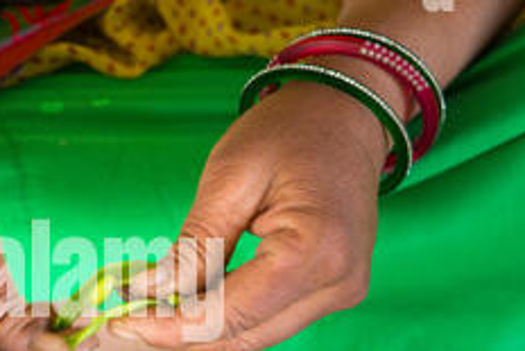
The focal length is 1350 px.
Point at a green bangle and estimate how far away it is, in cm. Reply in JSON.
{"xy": [354, 93], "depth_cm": 52.9}
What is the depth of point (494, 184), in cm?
58.2
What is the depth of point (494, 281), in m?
0.62
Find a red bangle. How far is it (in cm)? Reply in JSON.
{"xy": [388, 64], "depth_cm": 54.5}
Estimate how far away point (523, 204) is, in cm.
58.7
